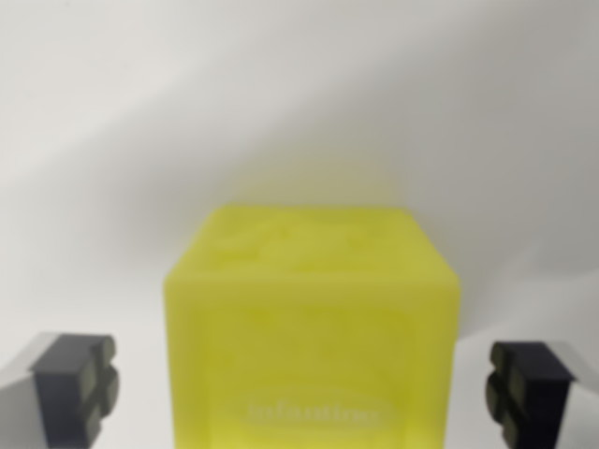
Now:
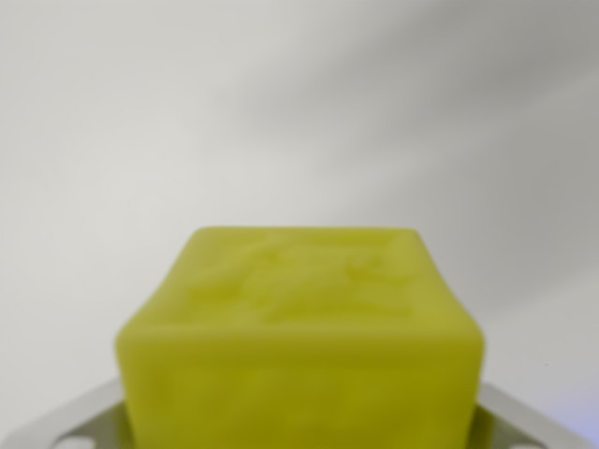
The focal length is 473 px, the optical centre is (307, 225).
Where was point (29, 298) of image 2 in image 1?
out of view
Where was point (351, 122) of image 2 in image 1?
[412, 183]
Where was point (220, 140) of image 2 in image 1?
[72, 229]
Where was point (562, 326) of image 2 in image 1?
out of view
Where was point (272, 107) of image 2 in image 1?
[204, 145]
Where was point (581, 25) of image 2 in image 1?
out of view
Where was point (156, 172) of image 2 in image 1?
out of view
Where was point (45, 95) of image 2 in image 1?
out of view
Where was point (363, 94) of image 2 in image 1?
[447, 112]
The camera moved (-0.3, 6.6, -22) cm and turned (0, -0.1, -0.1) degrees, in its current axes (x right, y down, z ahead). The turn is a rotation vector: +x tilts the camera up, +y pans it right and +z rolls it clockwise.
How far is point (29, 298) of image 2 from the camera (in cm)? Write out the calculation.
Match in image 1: out of view, so can't triangulate
Depth ≈ 40.1 cm
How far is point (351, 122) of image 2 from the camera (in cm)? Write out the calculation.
Match in image 1: (412, 183)
Lens distortion: small
Without the rotation = (412, 183) rotated by (0, 0.1, 0.1) degrees = (413, 183)
Parallax in x = 413 - 351 = 62 px
Pixels from centre = 413 - 307 = 106 px
Depth = (focal length * move right - pixels from centre * move ahead) / parallax = (473 * (-0.3) - 106 * (-22)) / 62 = (-141.9 - (-2332)) / 62 = 2190.1 / 62 = 35.3 cm
